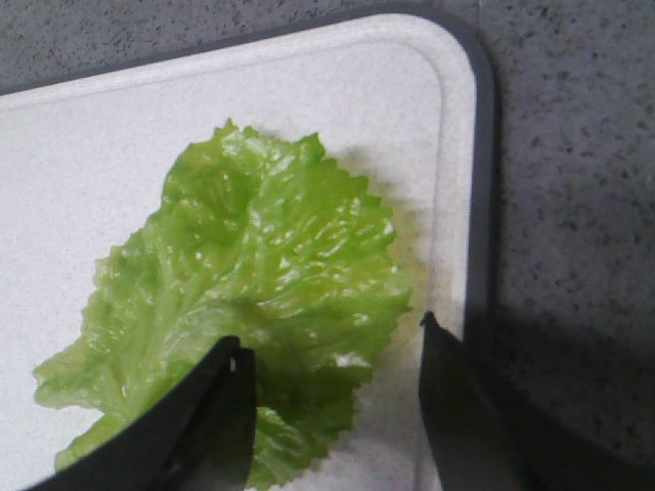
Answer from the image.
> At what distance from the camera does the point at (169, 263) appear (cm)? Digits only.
16.6
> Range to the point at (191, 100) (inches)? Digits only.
8.3
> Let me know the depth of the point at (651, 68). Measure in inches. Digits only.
5.6
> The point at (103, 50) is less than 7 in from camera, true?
no
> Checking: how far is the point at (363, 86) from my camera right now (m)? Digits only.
0.174
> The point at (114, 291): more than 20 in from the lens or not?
no
